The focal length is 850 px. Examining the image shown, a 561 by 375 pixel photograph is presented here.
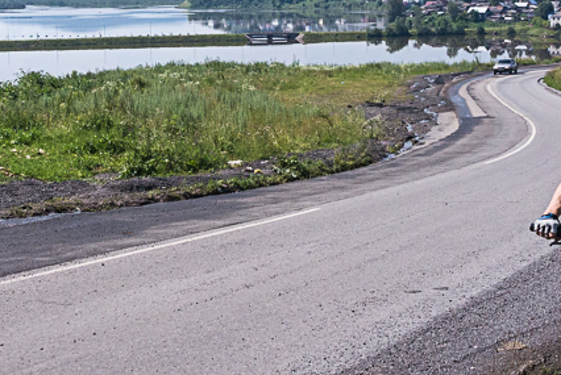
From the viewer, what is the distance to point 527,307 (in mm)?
7402

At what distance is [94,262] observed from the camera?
8813 millimetres

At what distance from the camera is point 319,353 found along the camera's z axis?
20.4ft

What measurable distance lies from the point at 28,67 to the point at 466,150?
62.3m

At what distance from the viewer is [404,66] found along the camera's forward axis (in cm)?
7617

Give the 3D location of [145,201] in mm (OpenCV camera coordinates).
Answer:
(-2094, 214, 13301)

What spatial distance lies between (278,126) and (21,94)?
9976 mm

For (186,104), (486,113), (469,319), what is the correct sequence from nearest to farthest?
(469,319), (186,104), (486,113)

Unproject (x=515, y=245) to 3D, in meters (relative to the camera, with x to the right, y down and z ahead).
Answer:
(2.70, 0.66, 9.87)

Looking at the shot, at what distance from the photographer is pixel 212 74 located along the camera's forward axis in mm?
55577

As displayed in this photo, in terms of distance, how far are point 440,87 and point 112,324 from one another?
49.3 m

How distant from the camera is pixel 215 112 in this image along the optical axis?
1000 inches

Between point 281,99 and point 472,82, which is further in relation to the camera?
point 472,82

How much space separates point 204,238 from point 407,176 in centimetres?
745

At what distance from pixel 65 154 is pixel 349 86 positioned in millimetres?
38746

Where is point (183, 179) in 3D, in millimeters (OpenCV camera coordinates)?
(-1764, -155, 15589)

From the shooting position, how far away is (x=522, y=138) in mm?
24906

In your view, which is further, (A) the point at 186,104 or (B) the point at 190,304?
(A) the point at 186,104

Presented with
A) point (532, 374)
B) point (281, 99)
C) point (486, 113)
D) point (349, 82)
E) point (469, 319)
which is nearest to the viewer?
point (532, 374)

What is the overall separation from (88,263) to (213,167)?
9158mm

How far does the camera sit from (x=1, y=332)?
6.53 m

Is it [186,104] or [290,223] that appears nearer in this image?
[290,223]
